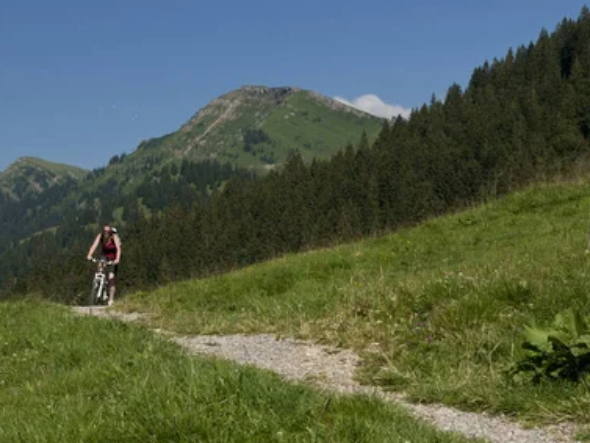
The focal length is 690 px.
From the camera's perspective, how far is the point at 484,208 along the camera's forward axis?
2268 cm

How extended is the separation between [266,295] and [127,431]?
11.1 m

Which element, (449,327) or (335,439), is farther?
(449,327)

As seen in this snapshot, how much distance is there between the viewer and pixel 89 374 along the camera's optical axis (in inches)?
314

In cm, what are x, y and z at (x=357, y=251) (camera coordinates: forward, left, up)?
(2016, -184, -88)

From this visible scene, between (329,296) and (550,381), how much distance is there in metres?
6.34

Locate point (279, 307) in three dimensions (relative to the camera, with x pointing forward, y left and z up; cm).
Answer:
(1282, 29, -161)

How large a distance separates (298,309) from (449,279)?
2847 millimetres

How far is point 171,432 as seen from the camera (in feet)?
17.3

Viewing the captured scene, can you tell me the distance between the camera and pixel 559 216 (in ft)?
65.6

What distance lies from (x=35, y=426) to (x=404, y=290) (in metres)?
7.02

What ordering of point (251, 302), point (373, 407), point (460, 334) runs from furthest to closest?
point (251, 302) > point (460, 334) > point (373, 407)

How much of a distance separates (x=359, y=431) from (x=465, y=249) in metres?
14.3

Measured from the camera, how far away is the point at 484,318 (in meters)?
9.25

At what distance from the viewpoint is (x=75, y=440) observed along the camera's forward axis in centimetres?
522

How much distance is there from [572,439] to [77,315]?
10.9 m

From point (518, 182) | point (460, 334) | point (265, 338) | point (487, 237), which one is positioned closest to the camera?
point (460, 334)

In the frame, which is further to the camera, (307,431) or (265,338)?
(265,338)

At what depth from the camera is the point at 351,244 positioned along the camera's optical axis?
73.7ft

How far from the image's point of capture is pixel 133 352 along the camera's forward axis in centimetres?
926

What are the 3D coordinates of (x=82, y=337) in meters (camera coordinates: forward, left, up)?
(11.19, 3.44, -1.88)

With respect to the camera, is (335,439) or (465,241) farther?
(465,241)

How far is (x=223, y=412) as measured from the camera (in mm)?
5553
